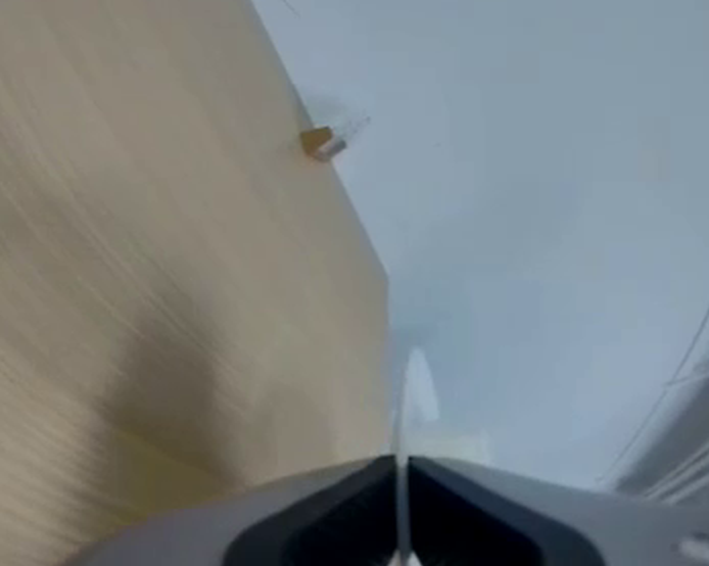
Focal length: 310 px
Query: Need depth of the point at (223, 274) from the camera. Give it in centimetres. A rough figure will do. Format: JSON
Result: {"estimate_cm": 29}
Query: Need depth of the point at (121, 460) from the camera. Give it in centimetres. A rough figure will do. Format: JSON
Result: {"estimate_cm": 14}
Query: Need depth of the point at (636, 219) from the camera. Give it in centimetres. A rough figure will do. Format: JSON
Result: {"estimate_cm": 73}
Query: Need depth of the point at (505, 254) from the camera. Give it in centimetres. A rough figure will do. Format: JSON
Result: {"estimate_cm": 84}
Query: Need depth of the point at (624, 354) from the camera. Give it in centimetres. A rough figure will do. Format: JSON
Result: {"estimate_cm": 111}
